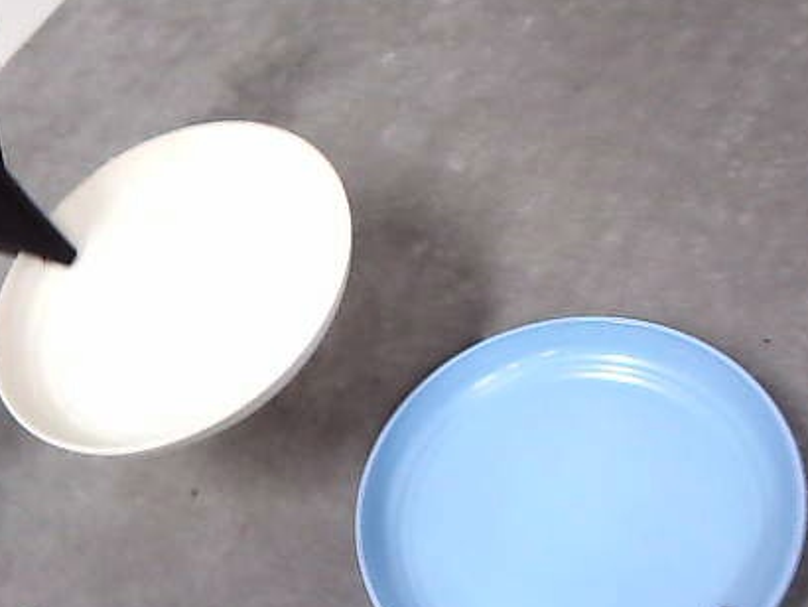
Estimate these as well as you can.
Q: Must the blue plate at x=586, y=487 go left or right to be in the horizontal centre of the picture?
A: left
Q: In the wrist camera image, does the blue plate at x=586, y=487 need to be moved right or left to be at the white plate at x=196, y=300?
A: left
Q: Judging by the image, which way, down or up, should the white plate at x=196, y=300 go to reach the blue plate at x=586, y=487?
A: down
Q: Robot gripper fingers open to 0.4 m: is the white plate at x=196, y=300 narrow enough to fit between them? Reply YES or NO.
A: YES.
